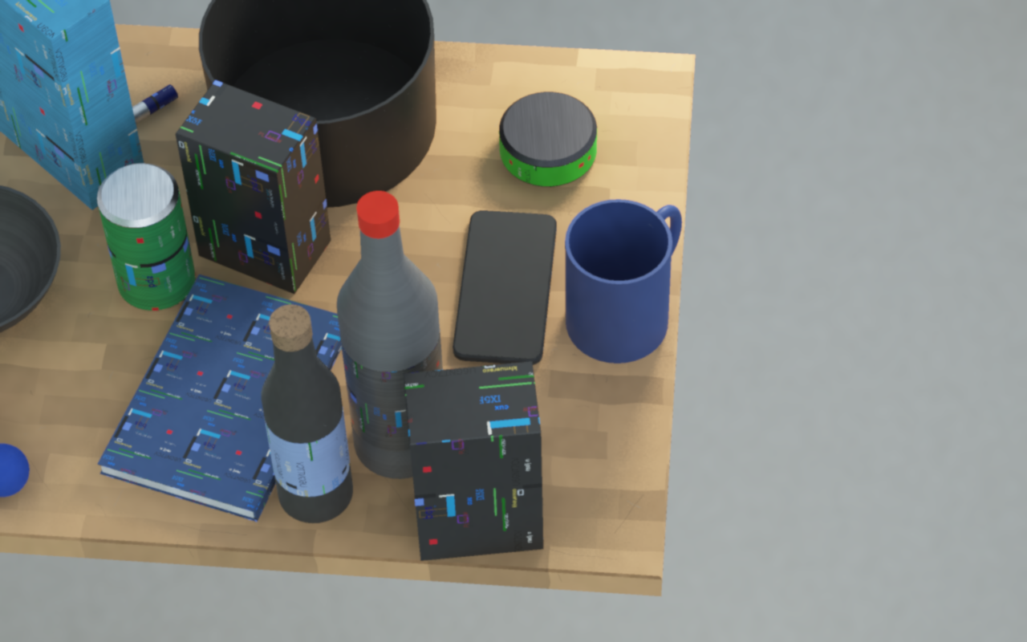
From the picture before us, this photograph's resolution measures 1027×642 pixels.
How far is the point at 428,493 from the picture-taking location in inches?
77.24

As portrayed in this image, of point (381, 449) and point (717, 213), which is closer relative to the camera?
point (381, 449)

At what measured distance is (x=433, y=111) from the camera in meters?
2.27

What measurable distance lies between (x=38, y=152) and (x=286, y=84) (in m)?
0.23

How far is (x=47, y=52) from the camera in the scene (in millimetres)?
2098

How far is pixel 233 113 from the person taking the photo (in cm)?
210.0

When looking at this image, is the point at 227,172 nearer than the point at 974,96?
Yes

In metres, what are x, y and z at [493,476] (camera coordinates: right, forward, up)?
(-0.015, 1.952, -0.116)

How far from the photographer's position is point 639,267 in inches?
85.46

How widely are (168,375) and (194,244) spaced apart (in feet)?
0.48

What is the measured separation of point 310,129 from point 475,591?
3.453ft

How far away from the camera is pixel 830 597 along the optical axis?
9.896ft

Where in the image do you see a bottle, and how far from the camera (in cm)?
(385, 337), 193.3 cm

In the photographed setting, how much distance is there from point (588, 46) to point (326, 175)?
1357 mm

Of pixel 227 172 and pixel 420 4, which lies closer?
pixel 227 172

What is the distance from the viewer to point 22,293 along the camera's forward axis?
219.5cm

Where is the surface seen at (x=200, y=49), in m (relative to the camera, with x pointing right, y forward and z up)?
(-0.264, 2.205, 0.229)

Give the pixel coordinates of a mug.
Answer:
(619, 255)

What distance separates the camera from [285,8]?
2.32 m
